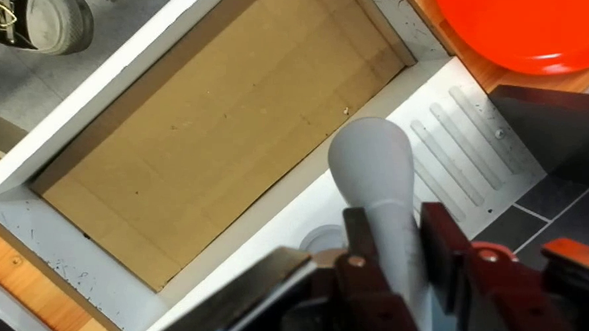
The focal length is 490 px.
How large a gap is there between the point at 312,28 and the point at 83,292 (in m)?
0.28

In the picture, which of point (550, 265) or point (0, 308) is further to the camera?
point (0, 308)

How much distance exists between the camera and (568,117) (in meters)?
0.27

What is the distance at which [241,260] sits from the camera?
35.9 cm

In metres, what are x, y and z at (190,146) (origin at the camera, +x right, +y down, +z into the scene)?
(-0.091, -0.017, 0.431)

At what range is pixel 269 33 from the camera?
1.373 feet

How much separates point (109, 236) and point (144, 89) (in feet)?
0.44

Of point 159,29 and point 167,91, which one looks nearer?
point 159,29

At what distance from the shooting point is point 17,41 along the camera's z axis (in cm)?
56.6

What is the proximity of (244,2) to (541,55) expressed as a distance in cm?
23.3

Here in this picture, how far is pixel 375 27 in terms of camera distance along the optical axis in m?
0.43

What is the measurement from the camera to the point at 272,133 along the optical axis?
43.9cm

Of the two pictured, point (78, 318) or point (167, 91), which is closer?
point (78, 318)

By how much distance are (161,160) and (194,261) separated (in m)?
0.10

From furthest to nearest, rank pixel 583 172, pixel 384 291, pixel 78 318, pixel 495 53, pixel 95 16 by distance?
1. pixel 95 16
2. pixel 78 318
3. pixel 495 53
4. pixel 583 172
5. pixel 384 291

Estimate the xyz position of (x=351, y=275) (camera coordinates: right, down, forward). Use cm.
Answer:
(1.4, 2.7, 11.8)

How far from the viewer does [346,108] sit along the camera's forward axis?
17.50 inches

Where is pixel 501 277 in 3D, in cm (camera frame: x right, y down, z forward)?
(5.0, 2.7, 11.5)

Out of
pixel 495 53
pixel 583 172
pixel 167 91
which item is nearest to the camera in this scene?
pixel 583 172

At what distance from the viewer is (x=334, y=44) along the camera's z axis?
1.407ft

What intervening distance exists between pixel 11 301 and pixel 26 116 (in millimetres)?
632

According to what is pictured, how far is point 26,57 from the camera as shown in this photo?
865mm

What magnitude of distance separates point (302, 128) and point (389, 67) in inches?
3.82
